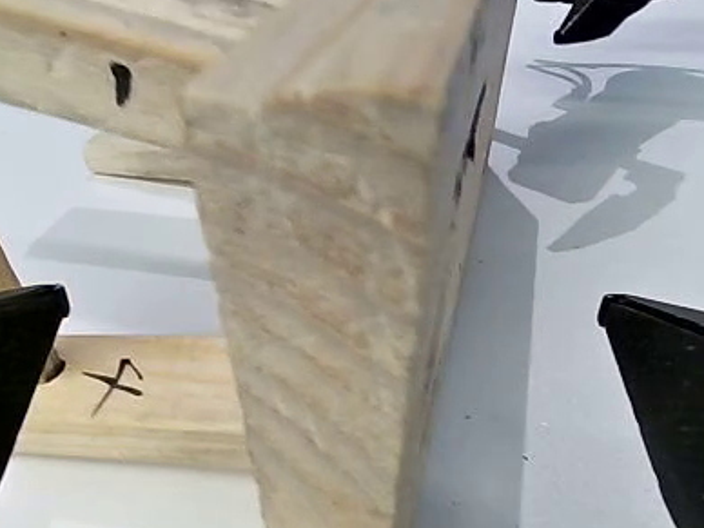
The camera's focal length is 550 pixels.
### How far away from the viewer does the spot at pixel (659, 97) sit?
Estimated at 0.354 m.

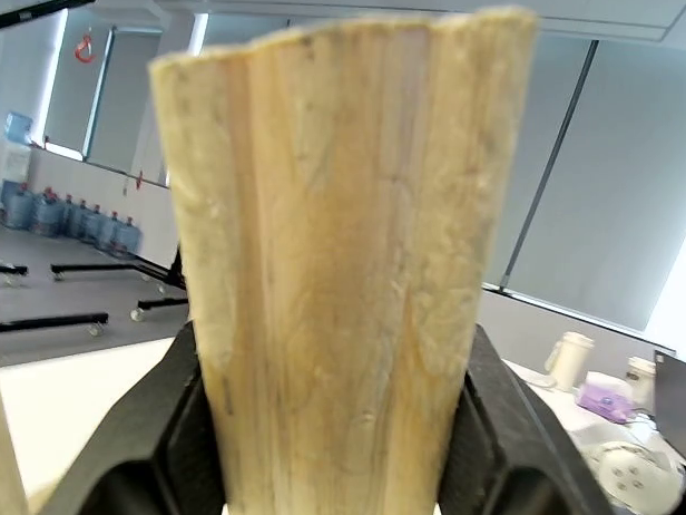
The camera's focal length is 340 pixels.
### How far away from the viewer does the spot at pixel (317, 134) sit?
Estimated at 0.048 m.

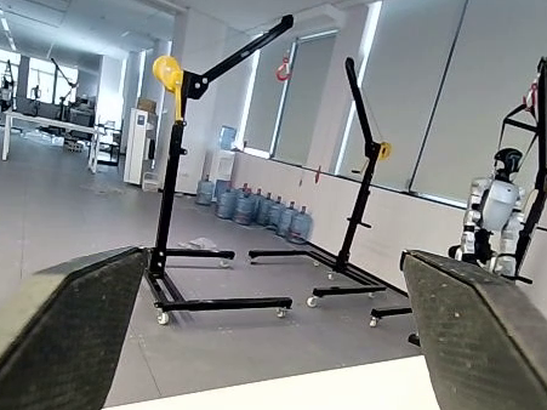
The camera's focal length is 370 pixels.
### How far away from the viewer does the spot at pixel (483, 302) sit?
Estimated at 0.064 m.

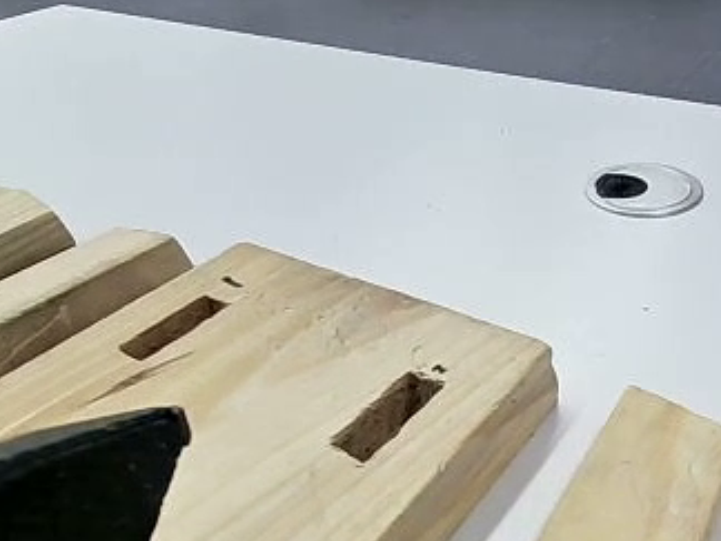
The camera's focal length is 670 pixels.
### How far away from the viewer does the spot at pixel (294, 161) sit?
Estimated at 0.424 m.

